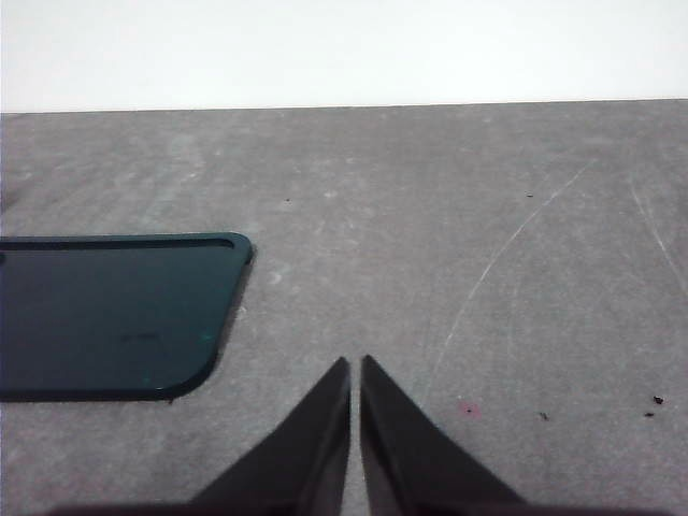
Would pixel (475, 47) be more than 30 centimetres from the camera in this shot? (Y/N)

Y

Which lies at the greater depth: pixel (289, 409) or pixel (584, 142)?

pixel (584, 142)

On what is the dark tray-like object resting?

The dark tray-like object is resting on a grey, scuffed surface.

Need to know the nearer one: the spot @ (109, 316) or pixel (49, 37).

spot @ (109, 316)

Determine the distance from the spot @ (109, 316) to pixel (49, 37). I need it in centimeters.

53

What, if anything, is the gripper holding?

The gripper is not holding anything.

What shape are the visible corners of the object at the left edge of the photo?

The visible corners are rounded.

